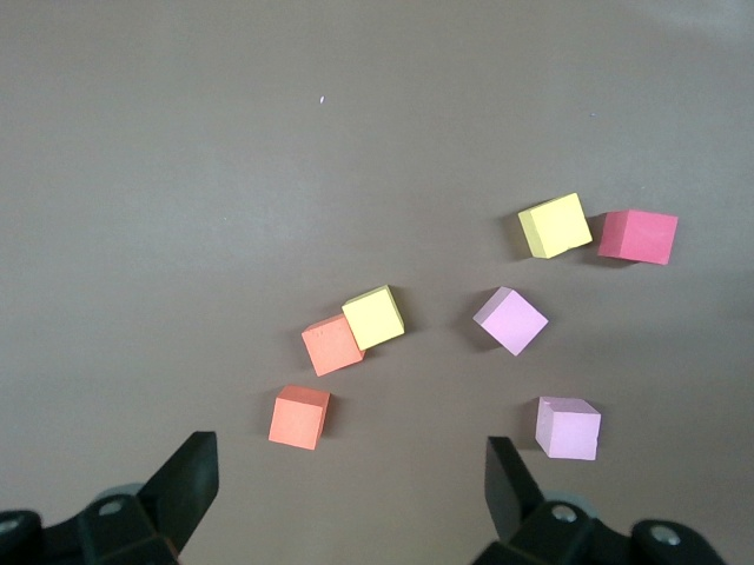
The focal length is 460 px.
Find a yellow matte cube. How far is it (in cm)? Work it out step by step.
Pixel: (372, 314)
Opposite edges: (349, 328), (396, 308)
Size in the image = √((396 - 349)² + (328 - 308)²) = 51 px
Real size ≈ 6.3 cm
Distance from the camera = focal length × real size / size in the image = 460 × 6.3 / 51 = 56.8 cm
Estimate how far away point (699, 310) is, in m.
0.615
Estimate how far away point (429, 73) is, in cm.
59.8
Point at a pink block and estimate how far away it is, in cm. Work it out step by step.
Pixel: (567, 420)
Opposite edges: (565, 458), (571, 398)
Size in the image = √((571 - 565)² + (458 - 398)²) = 60 px
Real size ≈ 7.8 cm
Distance from the camera = focal length × real size / size in the image = 460 × 7.8 / 60 = 59.8 cm
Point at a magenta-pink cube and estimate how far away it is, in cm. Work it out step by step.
Pixel: (634, 234)
Opposite edges: (634, 261), (642, 211)
Size in the image = √((642 - 634)² + (261 - 211)²) = 51 px
Real size ≈ 6.1 cm
Distance from the camera = focal length × real size / size in the image = 460 × 6.1 / 51 = 55.0 cm
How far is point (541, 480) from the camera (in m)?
0.647
